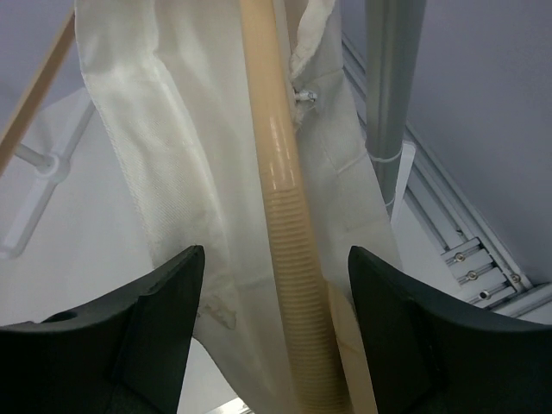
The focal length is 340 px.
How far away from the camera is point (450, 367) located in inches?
2.42

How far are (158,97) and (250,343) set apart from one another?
11.3 cm

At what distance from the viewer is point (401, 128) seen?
17.3 centimetres

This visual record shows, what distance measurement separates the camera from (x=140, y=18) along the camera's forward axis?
0.139 metres

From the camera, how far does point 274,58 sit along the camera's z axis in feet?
0.384

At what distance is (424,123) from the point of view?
54.3cm

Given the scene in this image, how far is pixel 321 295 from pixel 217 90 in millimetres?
96

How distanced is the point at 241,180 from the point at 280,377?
0.084 metres

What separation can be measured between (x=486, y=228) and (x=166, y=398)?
20.40 inches

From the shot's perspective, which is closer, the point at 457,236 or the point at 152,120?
the point at 152,120

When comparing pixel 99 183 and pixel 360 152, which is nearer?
pixel 360 152

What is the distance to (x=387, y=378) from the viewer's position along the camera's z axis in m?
0.097

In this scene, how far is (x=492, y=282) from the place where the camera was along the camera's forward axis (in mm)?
466

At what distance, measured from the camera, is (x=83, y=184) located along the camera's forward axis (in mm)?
651

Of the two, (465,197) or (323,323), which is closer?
(323,323)

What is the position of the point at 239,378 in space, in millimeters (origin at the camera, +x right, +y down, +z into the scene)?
(-17, 72, 144)

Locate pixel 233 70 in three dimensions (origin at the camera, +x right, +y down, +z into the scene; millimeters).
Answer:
(-20, -60, 144)
